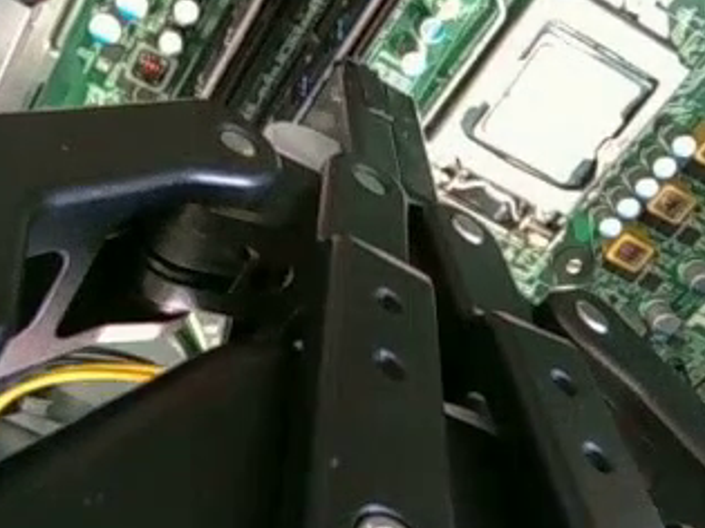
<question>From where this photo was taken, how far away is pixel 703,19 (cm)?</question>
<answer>Around 22.3 cm</answer>
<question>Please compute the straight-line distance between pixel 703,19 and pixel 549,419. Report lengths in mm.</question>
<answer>Around 168 mm</answer>
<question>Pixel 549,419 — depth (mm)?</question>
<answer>Around 90 mm</answer>
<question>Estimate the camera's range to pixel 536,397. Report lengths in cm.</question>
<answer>Around 9.3 cm</answer>
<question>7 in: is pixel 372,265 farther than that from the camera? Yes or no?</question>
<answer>No</answer>
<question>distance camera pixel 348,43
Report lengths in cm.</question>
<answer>Around 21.4 cm</answer>
